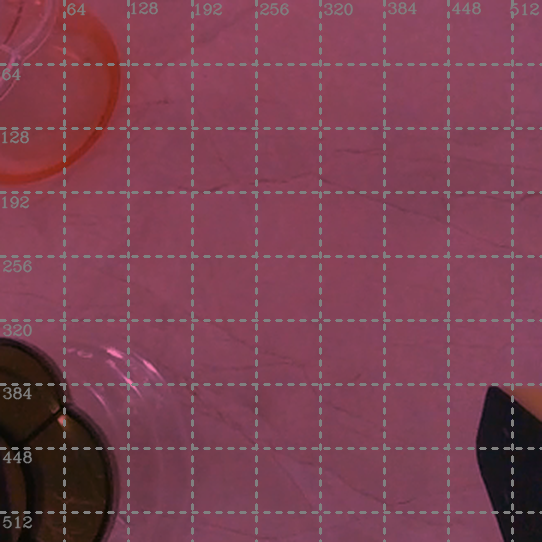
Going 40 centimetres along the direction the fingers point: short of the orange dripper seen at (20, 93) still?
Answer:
no
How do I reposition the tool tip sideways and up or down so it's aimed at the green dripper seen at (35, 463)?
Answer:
5.0 centimetres left, then 8.4 centimetres down
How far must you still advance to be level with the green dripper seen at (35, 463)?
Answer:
6.2 centimetres
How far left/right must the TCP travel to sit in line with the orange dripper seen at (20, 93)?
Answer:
10.0 centimetres left
